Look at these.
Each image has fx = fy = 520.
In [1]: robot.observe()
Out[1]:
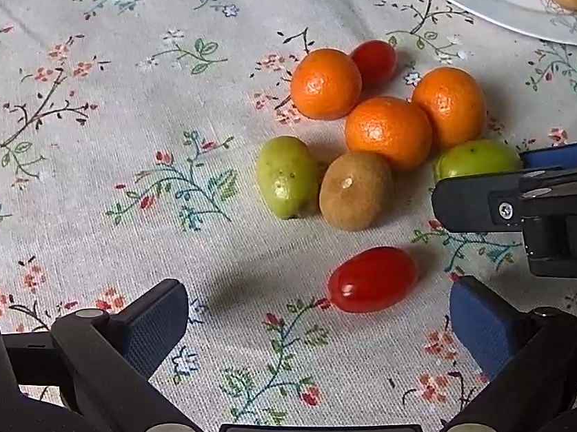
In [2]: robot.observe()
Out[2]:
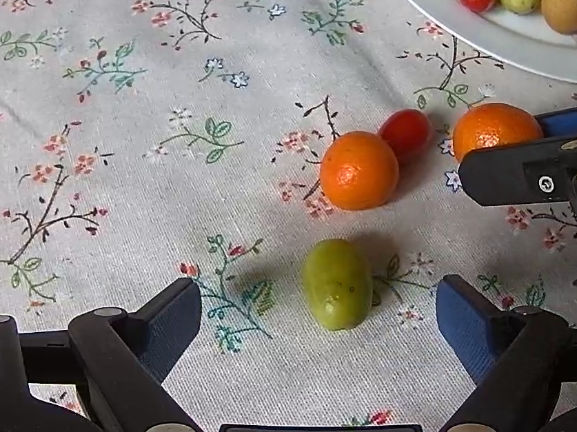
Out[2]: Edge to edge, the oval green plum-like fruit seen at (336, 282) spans 2.3 cm.
